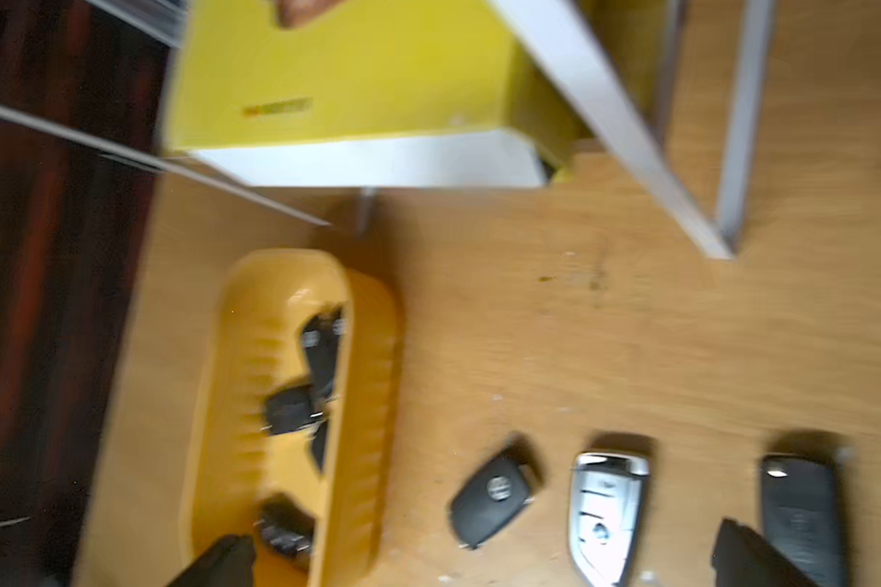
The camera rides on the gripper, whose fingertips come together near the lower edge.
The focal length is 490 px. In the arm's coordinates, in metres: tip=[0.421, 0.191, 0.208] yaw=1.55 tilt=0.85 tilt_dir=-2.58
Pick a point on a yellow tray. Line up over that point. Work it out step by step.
Yellow tray: at (287, 284)
Going straight down, the gripper lands at: (676, 453)
Gap right in the image: about -0.311 m
Gap up in the image: about 0.116 m
Image right, in the arm's axes = (cos(yaw), sin(yaw)) = (cos(1.55), sin(1.55)) = (0.021, 1.000)
Image up, in the arm's axes = (-sin(yaw), cos(yaw)) = (-1.000, 0.021)
Move = gap right * image right + gap up * image up = -0.311 * (0.021, 1.000) + 0.116 * (-1.000, 0.021) = (-0.123, -0.309) m
Target = tip + move = (0.421, 0.191) + (-0.123, -0.309) = (0.298, -0.118) m
Length of the move = sqrt((-0.123)^2 + (-0.309)^2) = 0.333 m
Lined up already (within 0.02 m)? 0.333 >= 0.02, so no
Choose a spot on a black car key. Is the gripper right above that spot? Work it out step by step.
Black car key: at (496, 493)
Going straight down, the gripper lands at: (676, 453)
Gap right in the image: about -0.103 m
Gap up in the image: about -0.027 m
Image right, in the arm's axes = (cos(yaw), sin(yaw)) = (cos(1.55), sin(1.55)) = (0.021, 1.000)
Image up, in the arm's axes = (-sin(yaw), cos(yaw)) = (-1.000, 0.021)
Move = gap right * image right + gap up * image up = -0.103 * (0.021, 1.000) + (-0.027) * (-1.000, 0.021) = (0.025, -0.104) m
Target = tip + move = (0.421, 0.191) + (0.025, -0.104) = (0.446, 0.087) m
Length of the move = sqrt(0.025^2 + (-0.104)^2) = 0.107 m
Lined up (within 0.02 m)? 0.107 >= 0.02, so no
